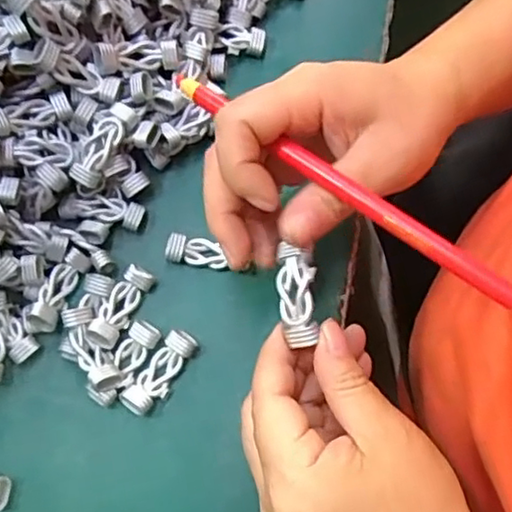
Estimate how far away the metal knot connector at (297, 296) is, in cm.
25.7
